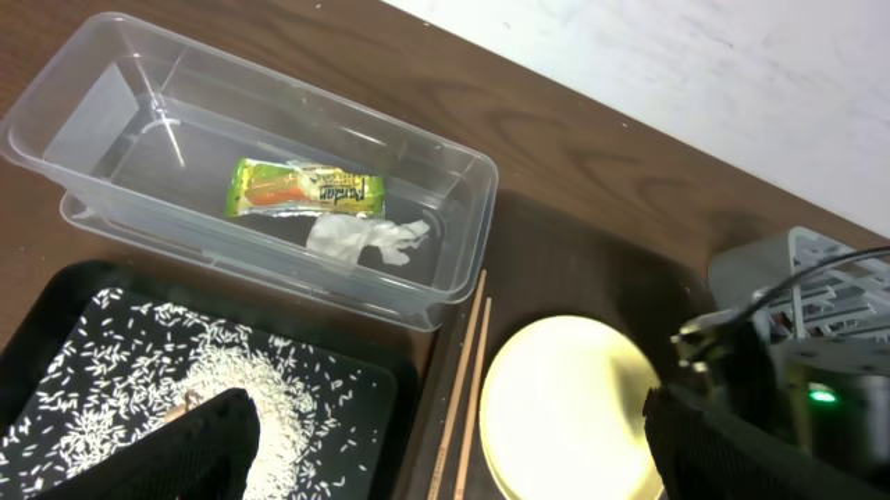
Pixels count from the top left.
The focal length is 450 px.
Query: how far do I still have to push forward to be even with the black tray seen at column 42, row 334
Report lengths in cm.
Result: 19.1 centimetres
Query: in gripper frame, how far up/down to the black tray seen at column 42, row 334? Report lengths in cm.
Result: down 12.4 centimetres
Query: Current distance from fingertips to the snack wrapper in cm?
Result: 35.3 centimetres
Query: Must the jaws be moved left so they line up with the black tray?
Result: yes
